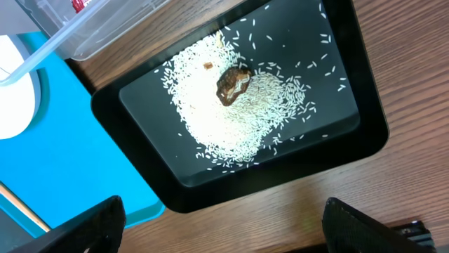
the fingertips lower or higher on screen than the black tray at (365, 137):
Lower.
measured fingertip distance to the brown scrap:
15.9 cm.
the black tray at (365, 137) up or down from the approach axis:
Down.
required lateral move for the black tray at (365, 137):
Right.
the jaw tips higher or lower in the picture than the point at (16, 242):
Higher.
